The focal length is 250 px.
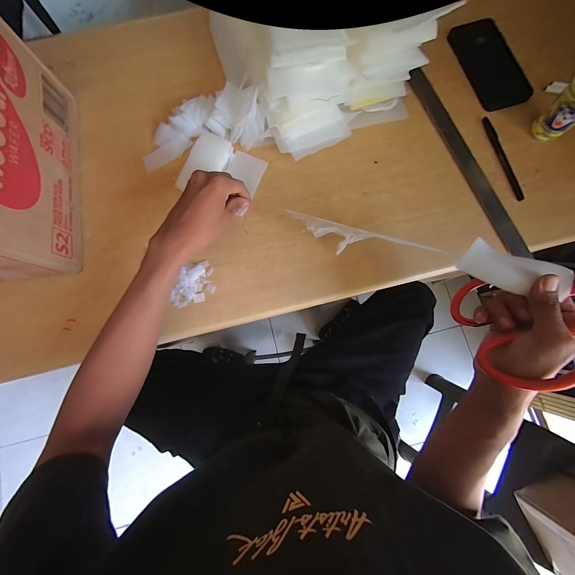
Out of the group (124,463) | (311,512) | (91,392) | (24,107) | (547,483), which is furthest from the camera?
(124,463)

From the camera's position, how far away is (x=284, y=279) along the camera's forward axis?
0.37 meters

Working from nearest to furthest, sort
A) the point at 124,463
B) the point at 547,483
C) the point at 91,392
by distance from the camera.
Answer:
the point at 91,392
the point at 547,483
the point at 124,463

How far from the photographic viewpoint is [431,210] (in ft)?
1.22

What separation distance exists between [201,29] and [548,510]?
115.5 centimetres

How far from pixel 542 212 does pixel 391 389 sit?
0.40m

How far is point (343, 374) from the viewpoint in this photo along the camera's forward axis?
521mm

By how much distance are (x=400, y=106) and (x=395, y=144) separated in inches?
2.41

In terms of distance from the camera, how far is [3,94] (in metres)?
0.29

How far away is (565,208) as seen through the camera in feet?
1.20

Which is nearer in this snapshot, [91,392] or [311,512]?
[311,512]

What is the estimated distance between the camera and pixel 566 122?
1.135 feet

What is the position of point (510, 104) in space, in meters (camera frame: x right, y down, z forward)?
(0.357, -0.294, 0.397)

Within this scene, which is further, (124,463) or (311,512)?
(124,463)

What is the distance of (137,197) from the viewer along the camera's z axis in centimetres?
38.3

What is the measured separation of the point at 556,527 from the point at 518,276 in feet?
1.99

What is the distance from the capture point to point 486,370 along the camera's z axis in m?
0.25

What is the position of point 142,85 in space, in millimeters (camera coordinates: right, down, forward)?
(-246, -342, 420)

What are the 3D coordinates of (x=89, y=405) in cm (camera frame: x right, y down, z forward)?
(-20.7, 12.3, 25.9)

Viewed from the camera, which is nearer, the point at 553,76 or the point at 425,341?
the point at 553,76

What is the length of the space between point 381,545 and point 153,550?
17.8 cm

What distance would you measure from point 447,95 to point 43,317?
0.72 m

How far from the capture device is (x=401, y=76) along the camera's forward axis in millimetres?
358
